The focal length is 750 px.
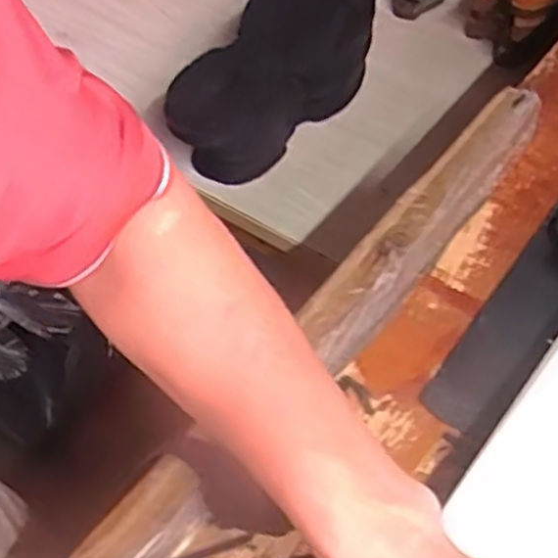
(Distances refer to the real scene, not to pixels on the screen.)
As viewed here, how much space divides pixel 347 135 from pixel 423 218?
37.7 centimetres

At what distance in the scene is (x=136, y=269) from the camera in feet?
1.119

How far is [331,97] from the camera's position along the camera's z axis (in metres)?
0.858

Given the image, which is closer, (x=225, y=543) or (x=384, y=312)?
(x=225, y=543)

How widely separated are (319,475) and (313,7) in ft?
2.150

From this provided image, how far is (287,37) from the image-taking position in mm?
808

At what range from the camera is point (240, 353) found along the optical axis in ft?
1.073

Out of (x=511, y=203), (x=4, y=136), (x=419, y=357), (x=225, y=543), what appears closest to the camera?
(x=4, y=136)

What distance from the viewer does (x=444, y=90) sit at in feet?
2.894

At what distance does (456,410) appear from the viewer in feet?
1.454

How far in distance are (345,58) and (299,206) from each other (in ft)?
0.650

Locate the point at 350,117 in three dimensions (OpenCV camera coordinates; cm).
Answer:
(8.4, -18.7, 86.8)

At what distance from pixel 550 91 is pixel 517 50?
0.301 meters

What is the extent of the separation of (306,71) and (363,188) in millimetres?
140

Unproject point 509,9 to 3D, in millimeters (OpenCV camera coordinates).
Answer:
(270, -315, 873)

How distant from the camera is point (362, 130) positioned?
2.836ft

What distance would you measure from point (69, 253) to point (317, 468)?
0.470 feet

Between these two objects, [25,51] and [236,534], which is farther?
[236,534]

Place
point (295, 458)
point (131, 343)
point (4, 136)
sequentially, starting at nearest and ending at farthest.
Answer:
point (4, 136), point (295, 458), point (131, 343)

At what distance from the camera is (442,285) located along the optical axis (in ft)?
1.650

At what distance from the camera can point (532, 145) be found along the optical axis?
1.872 ft

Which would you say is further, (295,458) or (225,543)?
(225,543)

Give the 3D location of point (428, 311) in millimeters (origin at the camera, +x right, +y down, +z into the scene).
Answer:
(99, 22, 491)
